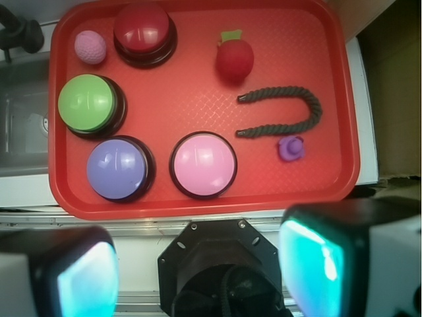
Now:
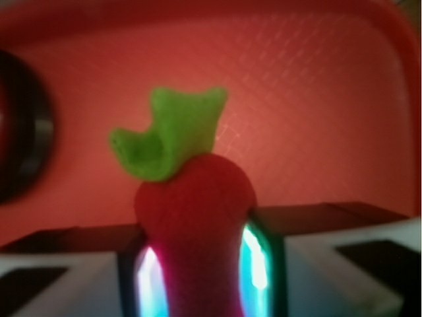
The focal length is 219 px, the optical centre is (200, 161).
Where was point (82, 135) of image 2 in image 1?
[195, 45]
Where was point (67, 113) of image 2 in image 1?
[190, 37]
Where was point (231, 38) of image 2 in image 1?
[255, 15]
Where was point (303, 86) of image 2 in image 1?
[284, 35]
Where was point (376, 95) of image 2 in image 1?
[317, 40]
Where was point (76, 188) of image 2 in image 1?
[190, 65]
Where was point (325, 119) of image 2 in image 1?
[293, 48]
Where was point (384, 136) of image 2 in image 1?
[321, 57]
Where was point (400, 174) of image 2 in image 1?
[330, 74]
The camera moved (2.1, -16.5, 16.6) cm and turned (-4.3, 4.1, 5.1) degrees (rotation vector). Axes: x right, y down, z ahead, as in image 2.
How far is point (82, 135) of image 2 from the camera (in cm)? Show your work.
Match in image 1: (195, 45)
Lens distortion: small
Corrected for the turn = (195, 45) rotated by (4.3, -4.1, -5.1) degrees = (167, 24)
Shift in y = 24 − 135 = -111 px
Pixels from centre = 24 − 161 = -137 px
Depth = (focal length × move down − pixels from centre × move ahead) / shift = (219 × (-16.5) − (-137) × 16.6) / (-111) = (-3613.5 − (-2274.2)) / (-111) = -1339.3 / (-111) = 12.1 cm
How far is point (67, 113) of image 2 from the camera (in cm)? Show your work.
Match in image 1: (190, 37)
Lens distortion: too large to triangulate
Depth by eye ≈ 11.5 cm
